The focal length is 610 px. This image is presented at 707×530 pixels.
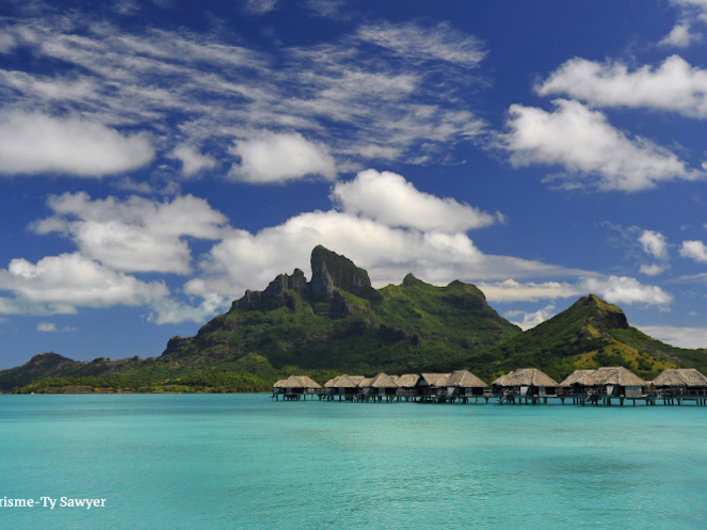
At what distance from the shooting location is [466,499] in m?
23.9

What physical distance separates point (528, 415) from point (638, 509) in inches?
2274

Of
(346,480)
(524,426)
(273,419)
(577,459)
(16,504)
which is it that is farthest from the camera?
(273,419)

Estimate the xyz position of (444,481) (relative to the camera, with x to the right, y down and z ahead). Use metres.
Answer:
(4.05, 9.74, 27.58)

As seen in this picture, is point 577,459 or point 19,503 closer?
point 19,503

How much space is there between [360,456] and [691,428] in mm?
35981

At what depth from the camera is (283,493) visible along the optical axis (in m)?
24.8

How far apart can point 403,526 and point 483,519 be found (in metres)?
2.95

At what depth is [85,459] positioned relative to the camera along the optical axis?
116 feet

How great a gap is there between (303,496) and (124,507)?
6.78 meters

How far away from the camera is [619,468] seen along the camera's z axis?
3103 cm

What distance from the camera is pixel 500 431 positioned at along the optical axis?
52.8m

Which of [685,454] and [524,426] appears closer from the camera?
[685,454]

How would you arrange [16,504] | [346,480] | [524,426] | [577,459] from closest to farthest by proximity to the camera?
[16,504]
[346,480]
[577,459]
[524,426]

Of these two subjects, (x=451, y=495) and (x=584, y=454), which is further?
(x=584, y=454)

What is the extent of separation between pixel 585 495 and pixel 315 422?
1719 inches

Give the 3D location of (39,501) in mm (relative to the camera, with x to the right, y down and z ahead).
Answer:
(-12282, 9308, 23552)

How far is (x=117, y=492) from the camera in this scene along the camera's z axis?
25.2 m

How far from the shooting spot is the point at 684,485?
26.6m

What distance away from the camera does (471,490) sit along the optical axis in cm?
2574

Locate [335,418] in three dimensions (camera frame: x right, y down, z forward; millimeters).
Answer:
(-2167, 18227, 72191)

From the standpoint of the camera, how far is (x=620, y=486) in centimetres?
2634

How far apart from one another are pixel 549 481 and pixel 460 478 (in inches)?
154
